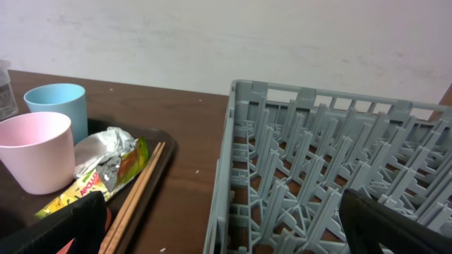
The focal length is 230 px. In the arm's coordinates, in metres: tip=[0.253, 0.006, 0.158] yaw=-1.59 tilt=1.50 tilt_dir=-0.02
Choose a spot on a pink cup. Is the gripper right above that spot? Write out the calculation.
Pink cup: pixel (51, 170)
Where the gripper would land: below the picture
Gap right in the picture ≈ -0.189 m
Gap up in the picture ≈ 0.132 m
Picture right, in the arm's axes = (cos(yaw), sin(yaw)) = (cos(-1.59), sin(-1.59)) = (-0.019, -1.000)
Picture up, in the arm's axes = (-sin(yaw), cos(yaw)) = (1.000, -0.019)
Move = gap right × picture right + gap up × picture up = -0.189 × (-0.019, -1.000) + 0.132 × (1.000, -0.019) = (0.136, 0.186) m
New position = tip + move = (0.253, 0.006) + (0.136, 0.186) = (0.389, 0.192) m
Length of the move = √(0.136² + 0.186²) = 0.230 m
Lined up (within 0.02 m)? 0.230 ≥ 0.02, so no
